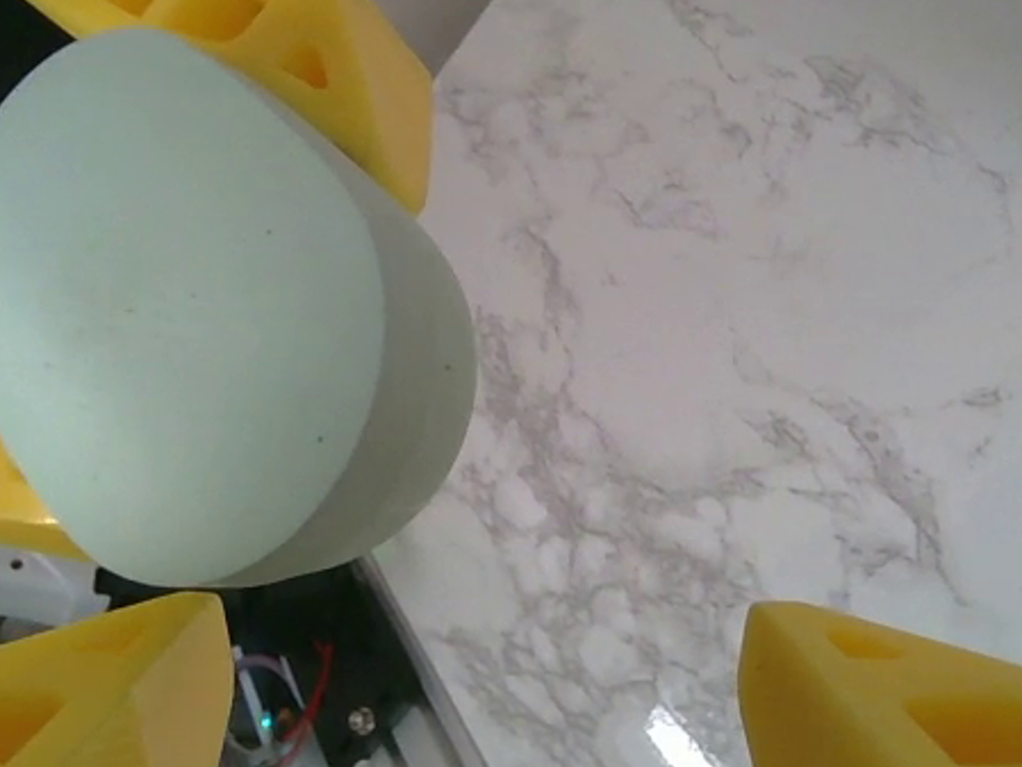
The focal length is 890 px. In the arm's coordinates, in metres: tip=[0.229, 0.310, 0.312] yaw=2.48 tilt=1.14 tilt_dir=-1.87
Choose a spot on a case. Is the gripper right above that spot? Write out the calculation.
Case: pixel (185, 312)
Where the gripper would land: (493, 627)
Gap right in the image ≈ 0.003 m
Gap up in the image ≈ 0.017 m
Image right, in the arm's axes = (cos(yaw), sin(yaw)) = (cos(2.48), sin(2.48)) = (-0.789, 0.614)
Image up, in the arm's axes = (-sin(yaw), cos(yaw)) = (-0.614, -0.789)
Move = gap right × image right + gap up × image up = 0.003 × (-0.789, 0.614) + 0.017 × (-0.614, -0.789) = (-0.013, -0.012) m
Target = tip + move = (0.229, 0.310) + (-0.013, -0.012) = (0.216, 0.298) m
Distance to move = √((-0.013)² + (-0.012)²) = 0.018 m
Lined up (within 0.02 m)? 0.018 < 0.02, so yes
